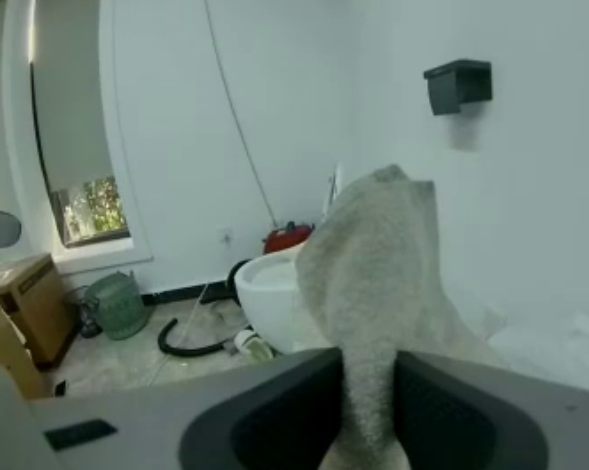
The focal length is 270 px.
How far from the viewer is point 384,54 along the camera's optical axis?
1019mm

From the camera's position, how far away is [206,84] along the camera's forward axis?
1555mm

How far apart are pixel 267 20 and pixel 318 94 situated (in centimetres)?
59.4

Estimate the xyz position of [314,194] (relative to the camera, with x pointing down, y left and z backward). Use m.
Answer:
(-0.276, -0.133, -1.803)

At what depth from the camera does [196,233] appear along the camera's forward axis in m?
1.857

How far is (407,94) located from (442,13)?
1.195 ft

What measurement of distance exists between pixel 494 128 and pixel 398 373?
734 mm

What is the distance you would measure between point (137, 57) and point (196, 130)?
0.633 m

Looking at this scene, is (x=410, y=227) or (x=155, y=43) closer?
(x=410, y=227)

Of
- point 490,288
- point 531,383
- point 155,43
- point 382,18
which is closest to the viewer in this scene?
point 531,383

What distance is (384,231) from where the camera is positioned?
0.109 metres

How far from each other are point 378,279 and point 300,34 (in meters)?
1.867

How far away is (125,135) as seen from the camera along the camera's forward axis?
1.625m

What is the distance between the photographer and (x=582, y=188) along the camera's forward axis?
32.7 cm

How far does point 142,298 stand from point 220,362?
0.979 metres

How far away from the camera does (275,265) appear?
1.412 metres

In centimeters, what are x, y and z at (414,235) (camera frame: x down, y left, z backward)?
(0.1, -5.2, -11.0)

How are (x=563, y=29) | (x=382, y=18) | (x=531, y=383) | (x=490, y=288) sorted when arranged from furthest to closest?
(x=382, y=18) → (x=490, y=288) → (x=563, y=29) → (x=531, y=383)

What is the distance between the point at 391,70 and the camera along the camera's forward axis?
3.253 feet

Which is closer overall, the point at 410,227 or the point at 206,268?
the point at 410,227

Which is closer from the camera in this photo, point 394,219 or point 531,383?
point 531,383

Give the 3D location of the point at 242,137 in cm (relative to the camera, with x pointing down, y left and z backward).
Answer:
(-61.2, 35.0, -167.5)

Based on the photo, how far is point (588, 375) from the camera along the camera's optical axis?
176 millimetres
